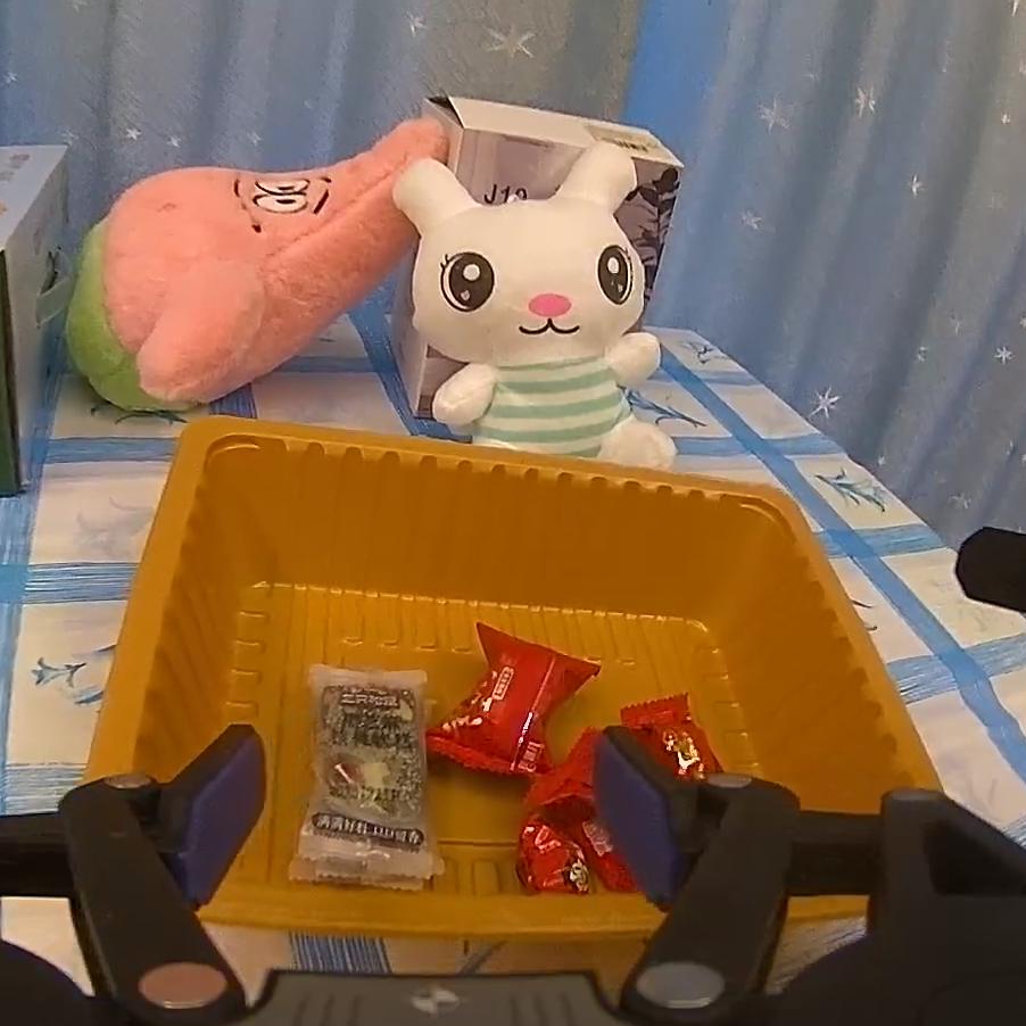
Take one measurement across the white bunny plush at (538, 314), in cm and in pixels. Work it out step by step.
Real size ~ 11.6 cm
Opposite edges: (418, 331), (641, 300)
Size in pixels = sqrt((641 - 418)**2 + (331 - 300)**2) = 225 px
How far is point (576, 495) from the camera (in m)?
0.358
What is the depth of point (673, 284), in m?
0.741
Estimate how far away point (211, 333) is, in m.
0.399
